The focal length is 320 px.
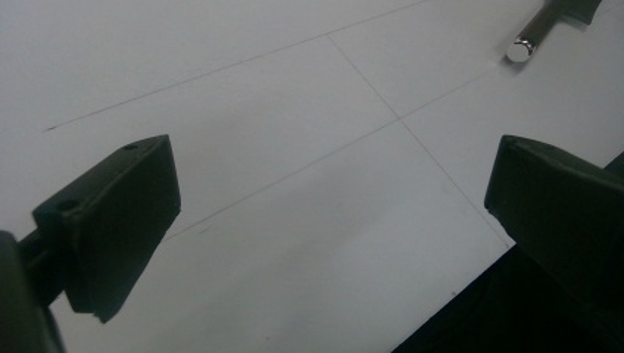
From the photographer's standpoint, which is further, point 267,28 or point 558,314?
point 267,28

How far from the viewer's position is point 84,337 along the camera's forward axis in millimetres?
138

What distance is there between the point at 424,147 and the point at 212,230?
0.478ft

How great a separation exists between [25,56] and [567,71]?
412 millimetres

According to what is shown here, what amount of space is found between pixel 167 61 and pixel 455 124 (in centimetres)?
20.7

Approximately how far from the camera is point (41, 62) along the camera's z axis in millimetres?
200

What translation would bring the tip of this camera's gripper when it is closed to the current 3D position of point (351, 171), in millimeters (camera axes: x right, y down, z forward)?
(19, 1, 92)

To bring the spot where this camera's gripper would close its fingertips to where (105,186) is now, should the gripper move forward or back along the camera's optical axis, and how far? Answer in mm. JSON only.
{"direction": "back", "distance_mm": 46}

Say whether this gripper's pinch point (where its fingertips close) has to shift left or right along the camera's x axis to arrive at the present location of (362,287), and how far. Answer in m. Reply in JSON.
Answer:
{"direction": "right", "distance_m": 0.022}

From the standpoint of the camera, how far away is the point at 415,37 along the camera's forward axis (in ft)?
0.877

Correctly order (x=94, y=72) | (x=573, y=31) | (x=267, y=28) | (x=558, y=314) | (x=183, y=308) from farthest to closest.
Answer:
1. (x=573, y=31)
2. (x=267, y=28)
3. (x=94, y=72)
4. (x=558, y=314)
5. (x=183, y=308)

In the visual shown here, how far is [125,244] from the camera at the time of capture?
67 millimetres

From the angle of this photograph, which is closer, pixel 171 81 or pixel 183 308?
pixel 183 308

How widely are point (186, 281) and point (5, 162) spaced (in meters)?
0.117

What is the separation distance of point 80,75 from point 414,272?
23.5 cm

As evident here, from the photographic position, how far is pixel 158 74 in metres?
0.210

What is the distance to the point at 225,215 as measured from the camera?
0.571 ft

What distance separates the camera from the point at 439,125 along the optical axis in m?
0.228

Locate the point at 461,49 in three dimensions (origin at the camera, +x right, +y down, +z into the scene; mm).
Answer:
(126, -108, 269)

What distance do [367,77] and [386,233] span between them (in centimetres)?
12.0

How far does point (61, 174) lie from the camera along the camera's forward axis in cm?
16.9

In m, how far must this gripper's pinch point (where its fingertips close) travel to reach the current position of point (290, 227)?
0.078

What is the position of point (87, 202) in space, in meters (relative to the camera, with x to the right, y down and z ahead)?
(-0.040, 0.005, 0.057)

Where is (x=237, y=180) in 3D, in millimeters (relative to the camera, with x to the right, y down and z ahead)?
(-43, 2, 184)

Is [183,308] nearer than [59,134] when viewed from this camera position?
Yes

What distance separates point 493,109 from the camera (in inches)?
9.58

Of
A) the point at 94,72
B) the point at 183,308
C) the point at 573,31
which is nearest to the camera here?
the point at 183,308
